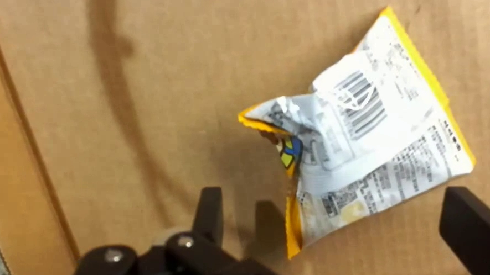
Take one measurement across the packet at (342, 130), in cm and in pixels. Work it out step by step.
True size: about 8.4 cm
Opposite edges: (281, 160), (439, 84)
Size in pixels = sqrt((439 - 281)^2 + (160 - 84)^2) = 175 px
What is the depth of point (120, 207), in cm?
20.9
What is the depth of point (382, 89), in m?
0.172
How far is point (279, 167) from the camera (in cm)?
20.8
